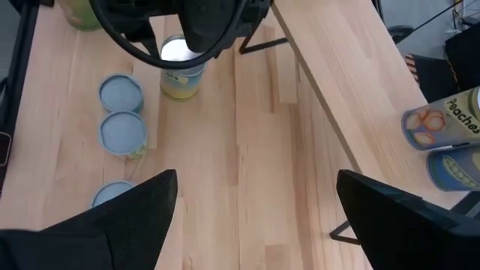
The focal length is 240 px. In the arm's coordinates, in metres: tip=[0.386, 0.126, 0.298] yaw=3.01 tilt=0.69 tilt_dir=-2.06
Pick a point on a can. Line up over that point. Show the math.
Can: at (440, 124)
Spot straight below the gripper: (191, 198)
Gap right in the image ≈ 0.311 m
Gap up in the image ≈ 0.095 m
Image right, in the arm's axes = (cos(yaw), sin(yaw)) = (cos(3.01), sin(3.01)) = (-0.991, 0.131)
Image up, in the arm's axes = (-sin(yaw), cos(yaw)) = (-0.131, -0.991)
Move = gap right * image right + gap up * image up = 0.311 * (-0.991, 0.131) + 0.095 * (-0.131, -0.991) = (-0.321, -0.053) m
Target = tip + move = (0.386, 0.126) + (-0.321, -0.053) = (0.065, 0.073) m
Distance to move = sqrt((-0.321)^2 + (-0.053)^2) = 0.325 m
Lined up to begin with (within 0.02 m)? 0.325 >= 0.02, so no
